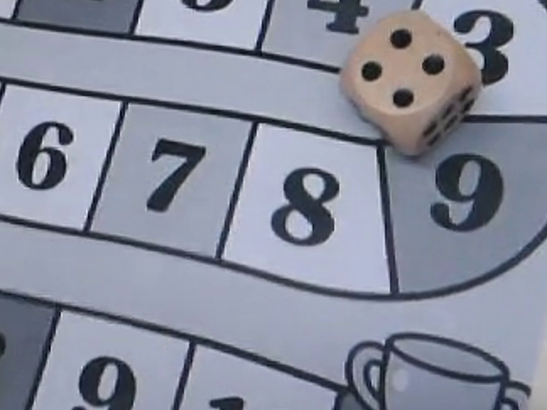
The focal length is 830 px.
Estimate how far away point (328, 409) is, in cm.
23.2
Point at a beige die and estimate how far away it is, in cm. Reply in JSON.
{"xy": [411, 85], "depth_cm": 21.6}
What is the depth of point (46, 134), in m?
0.28
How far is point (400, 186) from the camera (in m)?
0.24
